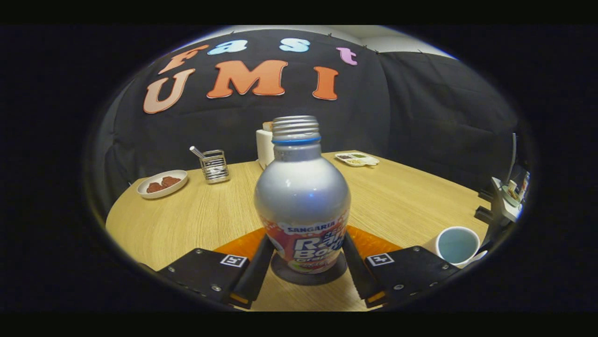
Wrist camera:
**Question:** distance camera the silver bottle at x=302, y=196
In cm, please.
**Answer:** 8 cm

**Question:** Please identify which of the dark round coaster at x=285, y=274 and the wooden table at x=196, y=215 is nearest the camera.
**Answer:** The dark round coaster

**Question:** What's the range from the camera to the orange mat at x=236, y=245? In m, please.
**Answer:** 0.10 m

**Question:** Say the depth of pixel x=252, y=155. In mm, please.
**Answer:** 571 mm

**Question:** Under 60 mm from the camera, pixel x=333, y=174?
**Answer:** Nope

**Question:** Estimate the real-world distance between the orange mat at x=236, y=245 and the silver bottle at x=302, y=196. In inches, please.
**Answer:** 3 in

